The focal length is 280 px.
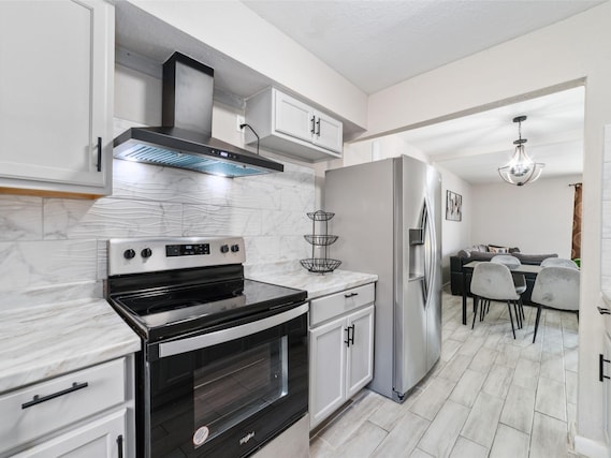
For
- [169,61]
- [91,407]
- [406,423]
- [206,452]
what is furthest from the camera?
[406,423]

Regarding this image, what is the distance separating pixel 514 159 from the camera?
386cm

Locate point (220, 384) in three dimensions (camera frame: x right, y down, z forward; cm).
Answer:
(-35, 64, 112)

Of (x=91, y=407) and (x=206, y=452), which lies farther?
(x=206, y=452)

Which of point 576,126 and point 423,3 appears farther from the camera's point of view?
point 576,126

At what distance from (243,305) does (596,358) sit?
1.92m

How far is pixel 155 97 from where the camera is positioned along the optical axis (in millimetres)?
1524

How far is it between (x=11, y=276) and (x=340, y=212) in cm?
200

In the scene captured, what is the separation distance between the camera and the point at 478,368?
2580 millimetres

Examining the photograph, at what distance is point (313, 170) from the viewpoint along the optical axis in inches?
99.1

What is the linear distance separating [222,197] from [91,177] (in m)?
0.81

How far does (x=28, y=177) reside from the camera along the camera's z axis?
920 millimetres

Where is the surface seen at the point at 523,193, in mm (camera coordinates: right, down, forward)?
(5514, -901, 7349)

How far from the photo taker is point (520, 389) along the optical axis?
89.3 inches

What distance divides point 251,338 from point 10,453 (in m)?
0.74

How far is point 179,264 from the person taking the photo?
1.49 metres

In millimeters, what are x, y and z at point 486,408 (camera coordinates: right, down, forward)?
(1269, 1263, 2020)

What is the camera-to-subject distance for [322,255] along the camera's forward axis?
2.51m

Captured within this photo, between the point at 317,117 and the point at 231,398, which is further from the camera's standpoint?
the point at 317,117

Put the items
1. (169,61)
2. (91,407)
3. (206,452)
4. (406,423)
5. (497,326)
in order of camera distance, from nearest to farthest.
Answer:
(91,407), (206,452), (169,61), (406,423), (497,326)

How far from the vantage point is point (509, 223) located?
751 cm

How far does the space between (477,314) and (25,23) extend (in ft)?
16.9

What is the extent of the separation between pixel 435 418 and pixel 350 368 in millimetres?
646
